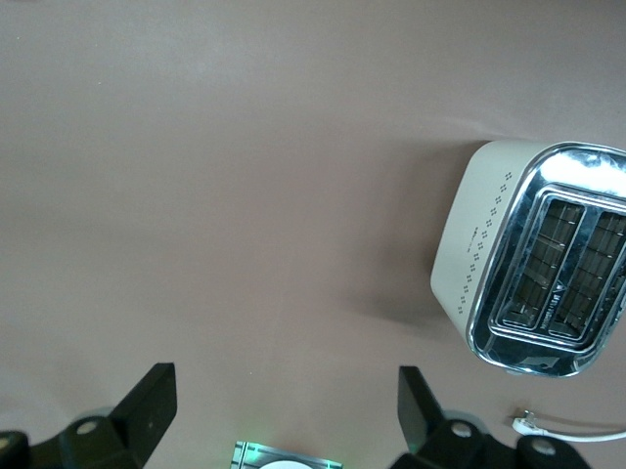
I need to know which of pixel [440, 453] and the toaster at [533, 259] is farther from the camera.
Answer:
the toaster at [533, 259]
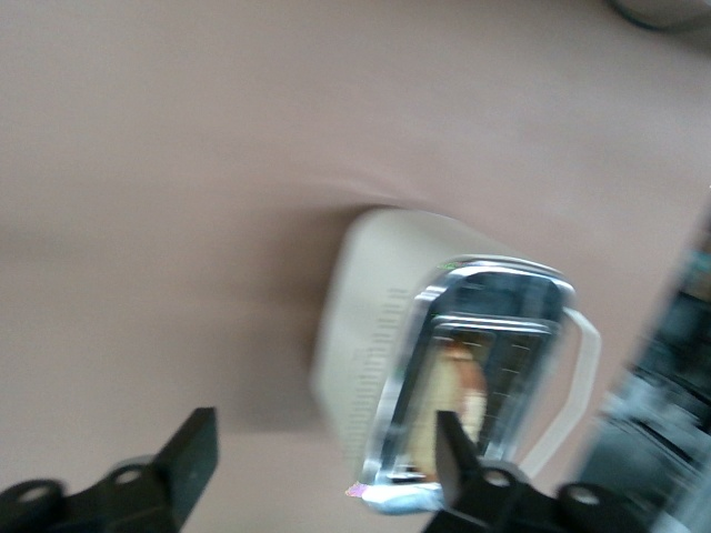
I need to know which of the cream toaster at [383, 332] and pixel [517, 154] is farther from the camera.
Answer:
pixel [517, 154]
